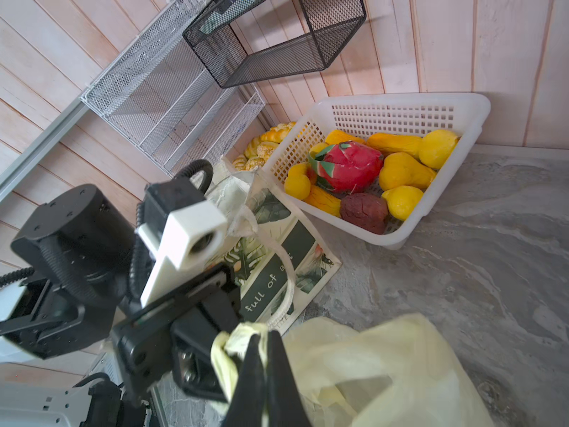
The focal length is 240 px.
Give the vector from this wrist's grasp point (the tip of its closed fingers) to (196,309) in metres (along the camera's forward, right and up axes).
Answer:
(0.069, -0.052, -0.014)

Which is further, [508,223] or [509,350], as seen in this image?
[508,223]

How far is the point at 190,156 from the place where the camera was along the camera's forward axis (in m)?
0.630

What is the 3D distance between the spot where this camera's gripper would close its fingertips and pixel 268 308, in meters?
0.301

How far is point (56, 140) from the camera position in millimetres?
471

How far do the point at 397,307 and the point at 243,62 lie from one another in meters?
0.587

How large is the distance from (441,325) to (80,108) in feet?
2.519

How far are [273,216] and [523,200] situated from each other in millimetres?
354

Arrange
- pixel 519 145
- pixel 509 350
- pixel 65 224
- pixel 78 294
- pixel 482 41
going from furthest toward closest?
pixel 519 145, pixel 482 41, pixel 509 350, pixel 78 294, pixel 65 224

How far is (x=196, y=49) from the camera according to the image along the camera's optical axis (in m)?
0.508

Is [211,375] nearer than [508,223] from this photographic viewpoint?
Yes

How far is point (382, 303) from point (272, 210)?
220mm

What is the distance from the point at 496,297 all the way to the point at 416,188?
0.533ft

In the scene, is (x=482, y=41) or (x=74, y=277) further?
(x=482, y=41)

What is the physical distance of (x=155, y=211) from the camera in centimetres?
13.0

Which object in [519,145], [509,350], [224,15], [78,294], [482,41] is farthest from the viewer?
[519,145]

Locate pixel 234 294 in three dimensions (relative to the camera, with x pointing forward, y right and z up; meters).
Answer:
(0.207, -0.045, -0.066)

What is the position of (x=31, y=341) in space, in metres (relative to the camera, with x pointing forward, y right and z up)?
(0.191, -0.225, -0.106)

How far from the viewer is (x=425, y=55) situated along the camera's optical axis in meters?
0.411

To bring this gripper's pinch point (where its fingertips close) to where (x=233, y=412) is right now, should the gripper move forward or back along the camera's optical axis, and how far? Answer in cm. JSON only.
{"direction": "back", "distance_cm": 3.6}

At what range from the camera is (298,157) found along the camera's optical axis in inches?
23.40

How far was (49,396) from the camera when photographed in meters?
0.336

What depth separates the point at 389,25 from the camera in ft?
1.330

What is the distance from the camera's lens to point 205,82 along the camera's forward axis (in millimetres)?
555

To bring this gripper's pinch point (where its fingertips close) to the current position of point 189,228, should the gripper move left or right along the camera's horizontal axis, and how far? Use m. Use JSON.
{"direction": "left", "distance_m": 0.041}

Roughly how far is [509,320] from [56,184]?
0.852m

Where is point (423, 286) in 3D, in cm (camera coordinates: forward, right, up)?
(37.3, 20.0, -10.0)
